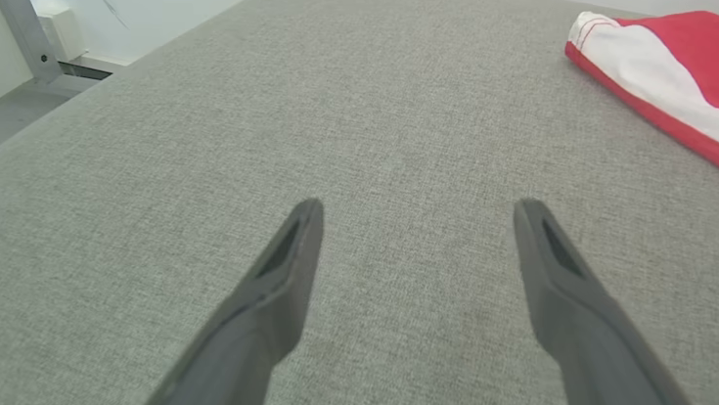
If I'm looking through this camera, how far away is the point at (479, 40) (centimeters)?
34.3 centimeters

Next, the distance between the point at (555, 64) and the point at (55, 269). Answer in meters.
0.308 meters

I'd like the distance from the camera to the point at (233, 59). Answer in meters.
0.342 meters

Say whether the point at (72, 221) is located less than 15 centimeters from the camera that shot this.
No

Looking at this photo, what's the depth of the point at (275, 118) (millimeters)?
280 millimeters

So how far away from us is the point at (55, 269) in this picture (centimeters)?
22.1 centimeters

